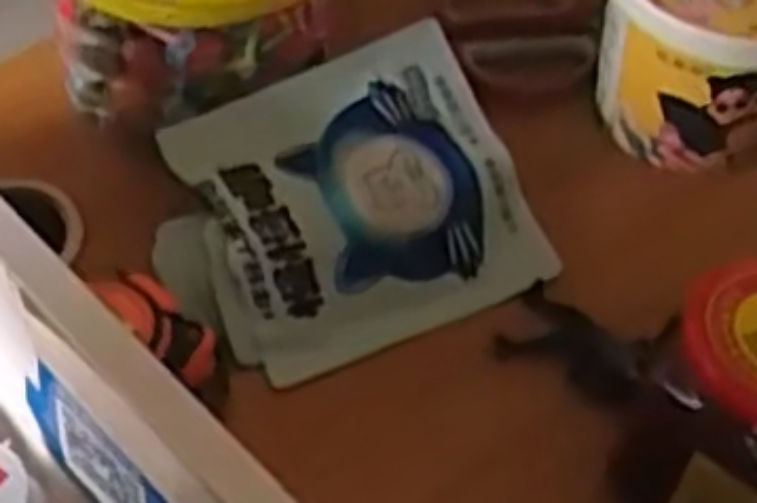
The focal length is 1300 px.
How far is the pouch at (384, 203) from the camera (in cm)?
56.4
